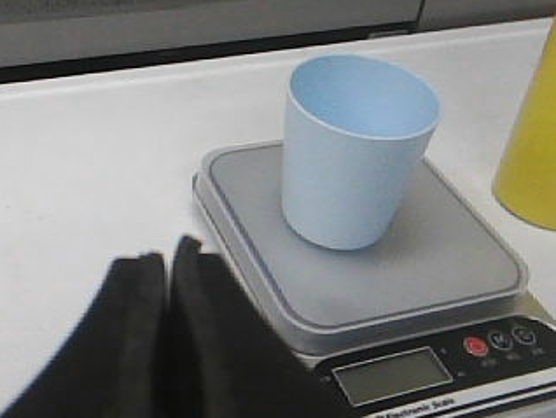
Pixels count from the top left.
Question: The scale seen at (422, 326) would end up on which side, right or left, if the picture were turned through 360°?
A. right B. left
Answer: A

Question: Which way should the camera pan to push the scale seen at (422, 326) further from the centre of the view, right or left?
A. right B. left
Answer: B

